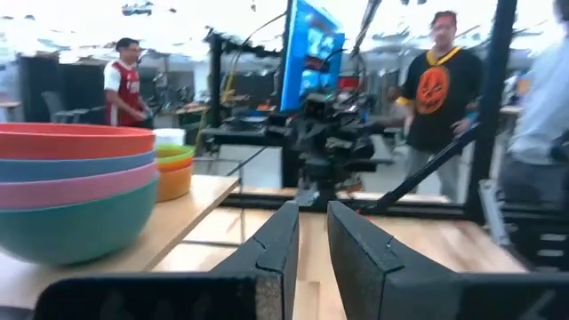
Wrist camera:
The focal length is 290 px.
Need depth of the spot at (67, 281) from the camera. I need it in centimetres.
Approximately 3.5 centimetres.
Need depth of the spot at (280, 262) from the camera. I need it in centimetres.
Approximately 6.2 centimetres.
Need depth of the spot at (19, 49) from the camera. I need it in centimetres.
Approximately 433.3 centimetres.
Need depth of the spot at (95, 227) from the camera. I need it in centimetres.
Approximately 24.4 centimetres.
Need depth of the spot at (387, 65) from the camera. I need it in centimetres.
Approximately 359.0 centimetres.
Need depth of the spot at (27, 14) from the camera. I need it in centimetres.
Approximately 424.5 centimetres.
